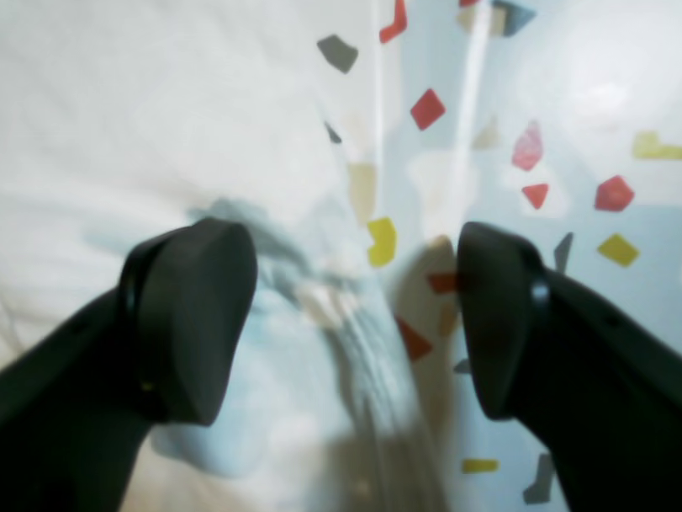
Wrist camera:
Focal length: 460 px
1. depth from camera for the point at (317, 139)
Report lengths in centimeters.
Approx. 11.6 centimeters
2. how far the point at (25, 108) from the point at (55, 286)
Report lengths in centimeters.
Approx. 4.7 centimeters
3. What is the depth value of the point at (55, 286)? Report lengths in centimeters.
Approx. 11.8 centimeters
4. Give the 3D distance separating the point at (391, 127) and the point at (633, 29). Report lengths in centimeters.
Approx. 6.0 centimeters
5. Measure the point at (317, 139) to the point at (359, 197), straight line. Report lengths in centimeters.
Approx. 1.8 centimeters
